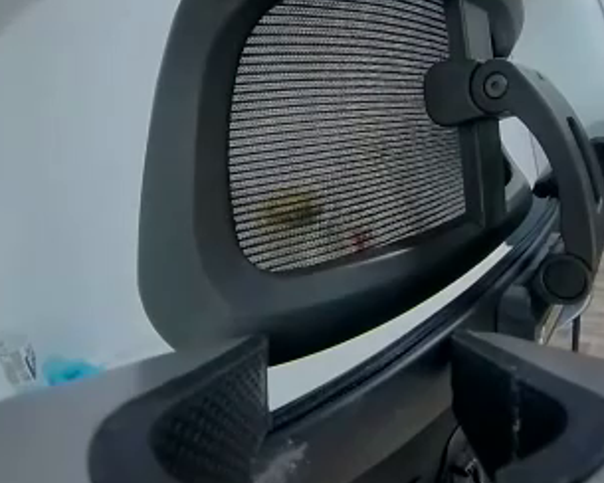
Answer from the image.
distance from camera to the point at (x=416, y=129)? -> 109 millimetres
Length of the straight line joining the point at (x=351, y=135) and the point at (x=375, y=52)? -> 35 millimetres
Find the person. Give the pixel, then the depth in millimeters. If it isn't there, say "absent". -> absent
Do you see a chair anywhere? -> Yes
